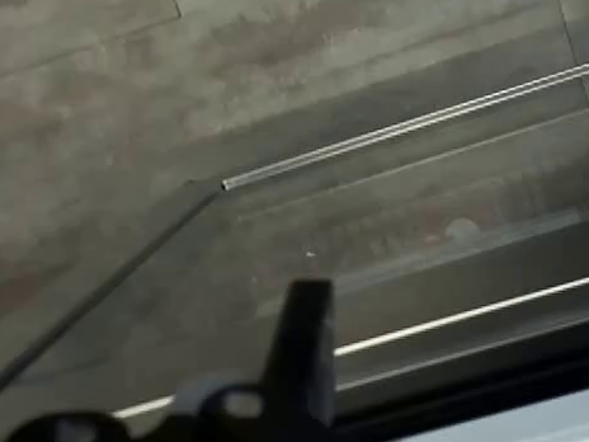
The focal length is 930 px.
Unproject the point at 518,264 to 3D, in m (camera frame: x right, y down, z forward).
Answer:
(0.102, 0.020, 0.414)

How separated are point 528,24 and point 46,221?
0.70m

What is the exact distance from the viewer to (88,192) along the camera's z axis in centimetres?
129.9

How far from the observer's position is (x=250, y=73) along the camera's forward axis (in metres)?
1.21

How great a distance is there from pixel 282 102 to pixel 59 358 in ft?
2.15

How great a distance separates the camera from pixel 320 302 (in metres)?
0.15

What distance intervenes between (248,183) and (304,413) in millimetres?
931

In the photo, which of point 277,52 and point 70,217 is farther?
point 70,217

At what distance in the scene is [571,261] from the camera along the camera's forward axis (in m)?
0.40

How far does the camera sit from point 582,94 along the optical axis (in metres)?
1.02

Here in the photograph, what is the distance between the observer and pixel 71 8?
1.24m

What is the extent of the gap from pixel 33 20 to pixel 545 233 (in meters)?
0.97

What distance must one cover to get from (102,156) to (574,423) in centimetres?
101.1

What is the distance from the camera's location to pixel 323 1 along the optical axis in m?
1.17

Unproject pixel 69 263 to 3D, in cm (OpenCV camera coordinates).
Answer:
(-30.6, 5.9, 133.0)

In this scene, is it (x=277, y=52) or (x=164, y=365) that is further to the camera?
(x=277, y=52)

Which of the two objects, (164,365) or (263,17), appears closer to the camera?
(164,365)

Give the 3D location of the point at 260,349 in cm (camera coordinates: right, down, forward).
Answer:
(-1.4, 5.9, 43.0)

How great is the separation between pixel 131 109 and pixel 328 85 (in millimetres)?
265

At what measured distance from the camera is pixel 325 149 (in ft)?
3.44

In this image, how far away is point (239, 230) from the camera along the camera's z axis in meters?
0.88

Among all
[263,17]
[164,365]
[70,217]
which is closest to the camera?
[164,365]

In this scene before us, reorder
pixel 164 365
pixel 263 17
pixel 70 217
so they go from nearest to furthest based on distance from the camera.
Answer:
pixel 164 365 → pixel 263 17 → pixel 70 217
